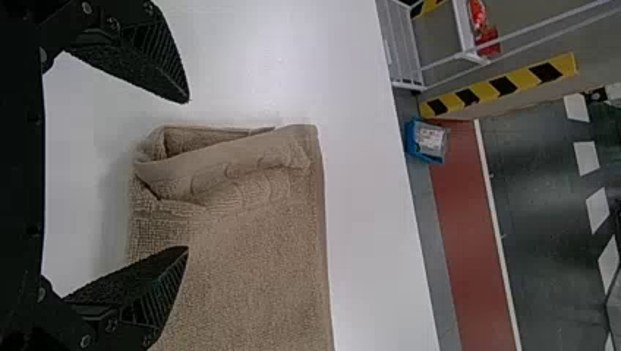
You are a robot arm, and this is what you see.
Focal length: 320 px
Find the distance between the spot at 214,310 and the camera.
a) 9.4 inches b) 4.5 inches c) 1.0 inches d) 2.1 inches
a)
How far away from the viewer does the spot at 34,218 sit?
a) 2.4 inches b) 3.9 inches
b)
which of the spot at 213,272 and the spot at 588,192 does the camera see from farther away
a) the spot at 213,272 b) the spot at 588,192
b)
